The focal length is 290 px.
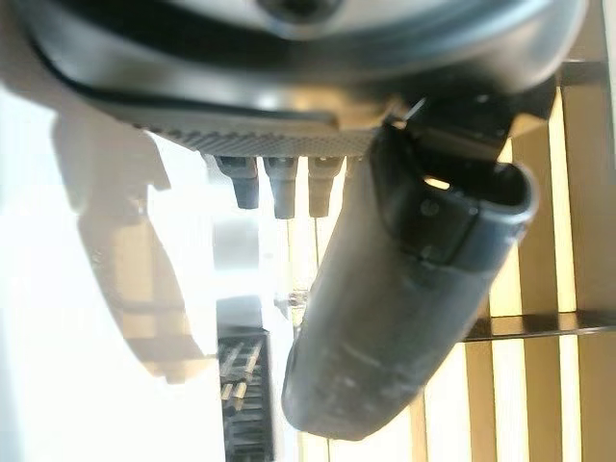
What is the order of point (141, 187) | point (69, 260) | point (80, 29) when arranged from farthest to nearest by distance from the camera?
point (141, 187) > point (69, 260) > point (80, 29)

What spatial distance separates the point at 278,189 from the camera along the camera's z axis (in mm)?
124

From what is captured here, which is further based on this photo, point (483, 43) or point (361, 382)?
point (361, 382)

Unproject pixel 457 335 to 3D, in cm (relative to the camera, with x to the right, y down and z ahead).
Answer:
(3.0, 2.0, 6.4)

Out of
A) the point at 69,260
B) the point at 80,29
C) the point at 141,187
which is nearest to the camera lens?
the point at 80,29

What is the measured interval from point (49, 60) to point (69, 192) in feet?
0.089

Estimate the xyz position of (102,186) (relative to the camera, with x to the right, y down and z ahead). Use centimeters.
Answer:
(-5.6, -1.4, 7.5)

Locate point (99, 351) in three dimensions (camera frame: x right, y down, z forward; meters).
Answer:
(-0.054, 0.027, 0.071)

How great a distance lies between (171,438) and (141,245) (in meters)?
0.066

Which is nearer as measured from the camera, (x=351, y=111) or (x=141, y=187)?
(x=351, y=111)

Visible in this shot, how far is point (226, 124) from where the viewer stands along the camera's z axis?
61 millimetres

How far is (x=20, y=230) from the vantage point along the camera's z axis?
0.053 meters

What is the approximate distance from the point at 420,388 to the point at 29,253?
87 mm

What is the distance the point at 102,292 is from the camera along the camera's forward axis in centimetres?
7.3

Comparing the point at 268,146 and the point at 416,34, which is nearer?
the point at 416,34

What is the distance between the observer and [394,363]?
0.067m

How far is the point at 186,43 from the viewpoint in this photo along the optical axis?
0.045m

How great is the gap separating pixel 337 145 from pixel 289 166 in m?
0.042

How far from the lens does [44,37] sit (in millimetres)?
44

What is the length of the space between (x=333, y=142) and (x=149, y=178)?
0.064 m

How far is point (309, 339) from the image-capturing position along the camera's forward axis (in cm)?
7.7

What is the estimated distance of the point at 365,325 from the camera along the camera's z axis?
6.5cm

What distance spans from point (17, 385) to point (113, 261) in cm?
3.3
